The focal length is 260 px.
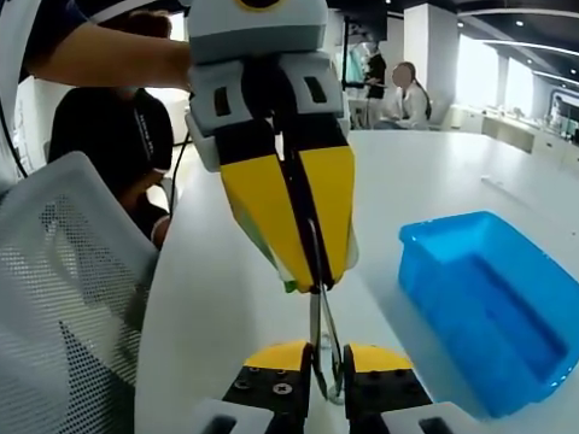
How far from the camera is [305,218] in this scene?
3.36 inches

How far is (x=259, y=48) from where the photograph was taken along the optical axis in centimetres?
11.9

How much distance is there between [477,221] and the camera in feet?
0.664

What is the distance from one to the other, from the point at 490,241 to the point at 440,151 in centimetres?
48.8

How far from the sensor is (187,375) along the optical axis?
14.4 centimetres

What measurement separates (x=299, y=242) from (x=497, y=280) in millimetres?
227

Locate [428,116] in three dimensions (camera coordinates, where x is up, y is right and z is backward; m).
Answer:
(0.920, 1.196, -1.889)

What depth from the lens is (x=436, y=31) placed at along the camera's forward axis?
106.18 inches

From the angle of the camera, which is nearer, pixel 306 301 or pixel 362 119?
pixel 306 301

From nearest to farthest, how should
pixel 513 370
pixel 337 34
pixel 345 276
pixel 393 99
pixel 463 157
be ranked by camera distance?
pixel 513 370, pixel 345 276, pixel 463 157, pixel 337 34, pixel 393 99

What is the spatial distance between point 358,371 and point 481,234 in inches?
8.56

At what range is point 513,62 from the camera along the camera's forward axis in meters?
2.888

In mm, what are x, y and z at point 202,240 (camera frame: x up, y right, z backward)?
(-27, -105, -293)

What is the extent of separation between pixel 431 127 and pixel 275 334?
2.320 meters

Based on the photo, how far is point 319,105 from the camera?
4.17 inches

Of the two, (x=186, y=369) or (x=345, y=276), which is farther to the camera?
(x=345, y=276)

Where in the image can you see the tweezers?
[323, 338]

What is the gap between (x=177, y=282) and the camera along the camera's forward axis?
229mm
